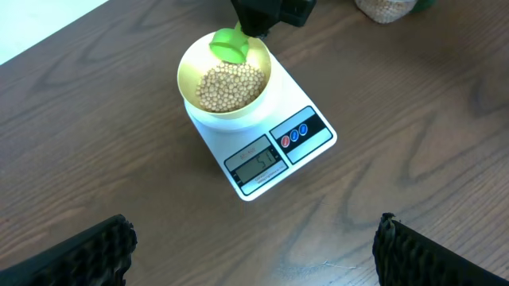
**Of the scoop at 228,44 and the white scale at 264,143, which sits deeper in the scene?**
white scale

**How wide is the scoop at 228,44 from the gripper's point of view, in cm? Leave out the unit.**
4.4

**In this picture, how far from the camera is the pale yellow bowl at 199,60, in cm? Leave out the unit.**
34.6

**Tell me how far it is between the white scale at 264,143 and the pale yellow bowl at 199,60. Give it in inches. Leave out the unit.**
5.6

